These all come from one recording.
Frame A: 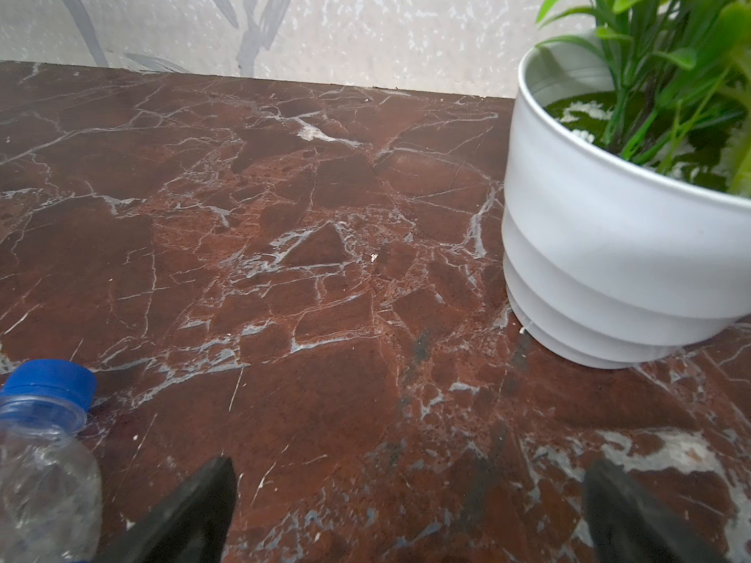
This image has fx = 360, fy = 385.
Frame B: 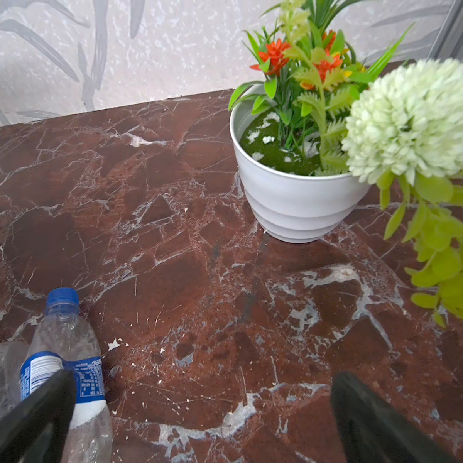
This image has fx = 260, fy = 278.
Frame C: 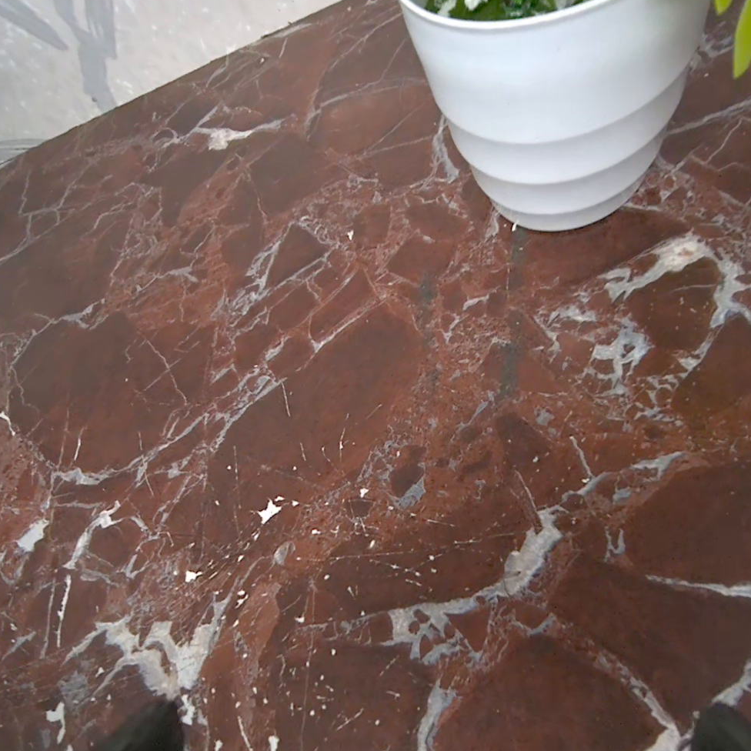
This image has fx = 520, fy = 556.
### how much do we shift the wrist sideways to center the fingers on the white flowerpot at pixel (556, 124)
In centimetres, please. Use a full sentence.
Compared with the fingertips, the white flowerpot at pixel (556, 124) sits off to the side by 5.3 cm to the right.

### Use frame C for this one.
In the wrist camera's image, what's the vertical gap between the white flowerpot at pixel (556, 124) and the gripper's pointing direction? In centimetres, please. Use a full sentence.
In the wrist camera image, the vertical offset of the white flowerpot at pixel (556, 124) from the gripper's pointing line is 9.6 cm up.

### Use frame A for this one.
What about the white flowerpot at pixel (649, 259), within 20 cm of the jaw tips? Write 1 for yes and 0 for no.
1

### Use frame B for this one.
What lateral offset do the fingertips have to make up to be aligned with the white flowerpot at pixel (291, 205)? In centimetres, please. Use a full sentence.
The lateral move that lines the hand up with the white flowerpot at pixel (291, 205) is 7.6 cm to the right.

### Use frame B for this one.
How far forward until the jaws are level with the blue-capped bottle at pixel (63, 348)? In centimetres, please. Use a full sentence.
The gripper's remaining advance to be level with the blue-capped bottle at pixel (63, 348) is 10.2 cm.

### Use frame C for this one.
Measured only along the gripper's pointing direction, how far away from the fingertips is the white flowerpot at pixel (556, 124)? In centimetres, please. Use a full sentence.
The remaining forward travel before the fingers are even with the white flowerpot at pixel (556, 124) is 17.2 cm.

